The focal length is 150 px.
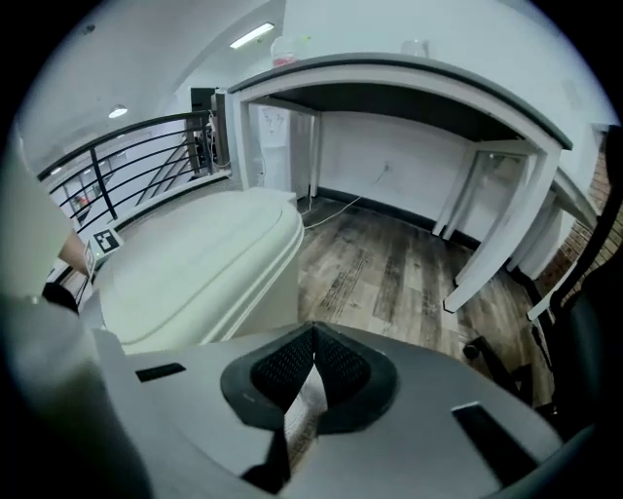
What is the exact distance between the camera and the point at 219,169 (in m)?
1.952

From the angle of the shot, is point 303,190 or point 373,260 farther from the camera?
point 303,190

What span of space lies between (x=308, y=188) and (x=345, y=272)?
0.980 meters

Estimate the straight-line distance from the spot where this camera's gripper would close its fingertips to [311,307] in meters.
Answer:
0.431

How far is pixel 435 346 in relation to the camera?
0.382 m

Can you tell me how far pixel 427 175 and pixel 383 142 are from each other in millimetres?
402

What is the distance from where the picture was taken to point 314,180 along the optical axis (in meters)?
1.258

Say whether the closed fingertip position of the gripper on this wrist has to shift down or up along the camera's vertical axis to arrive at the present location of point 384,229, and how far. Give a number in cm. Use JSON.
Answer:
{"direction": "up", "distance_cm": 21.2}

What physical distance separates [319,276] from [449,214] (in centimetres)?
106.8

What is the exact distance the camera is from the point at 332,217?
3.432ft

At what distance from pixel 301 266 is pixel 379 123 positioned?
43.68 inches

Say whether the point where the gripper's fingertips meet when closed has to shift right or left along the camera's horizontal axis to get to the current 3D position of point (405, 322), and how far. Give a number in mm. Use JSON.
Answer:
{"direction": "right", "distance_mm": 348}

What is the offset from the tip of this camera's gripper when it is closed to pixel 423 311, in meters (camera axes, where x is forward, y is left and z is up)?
(0.389, -0.457, -0.190)

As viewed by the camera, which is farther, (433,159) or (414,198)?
(414,198)

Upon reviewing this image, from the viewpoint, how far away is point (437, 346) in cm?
38.1

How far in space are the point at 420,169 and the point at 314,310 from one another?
3.774ft

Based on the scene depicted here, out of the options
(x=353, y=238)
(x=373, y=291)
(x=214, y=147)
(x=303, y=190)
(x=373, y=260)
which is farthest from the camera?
(x=214, y=147)

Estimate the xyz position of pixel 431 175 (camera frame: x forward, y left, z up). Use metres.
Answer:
(0.814, -0.840, 0.546)

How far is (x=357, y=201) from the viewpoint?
47.75 inches

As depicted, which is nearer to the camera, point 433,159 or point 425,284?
point 425,284

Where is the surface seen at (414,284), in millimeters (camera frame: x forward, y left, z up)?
(606, -471, -150)

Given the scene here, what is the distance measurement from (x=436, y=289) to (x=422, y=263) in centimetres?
18.4

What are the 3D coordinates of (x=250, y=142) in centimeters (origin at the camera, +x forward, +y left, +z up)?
(57.5, 30.4, 52.4)

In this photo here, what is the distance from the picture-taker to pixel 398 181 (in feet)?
3.165

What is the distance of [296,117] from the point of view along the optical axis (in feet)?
2.653

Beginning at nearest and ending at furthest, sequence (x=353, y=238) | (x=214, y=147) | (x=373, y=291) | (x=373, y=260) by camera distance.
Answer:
(x=373, y=291) < (x=373, y=260) < (x=353, y=238) < (x=214, y=147)

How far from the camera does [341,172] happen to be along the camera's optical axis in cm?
115.4
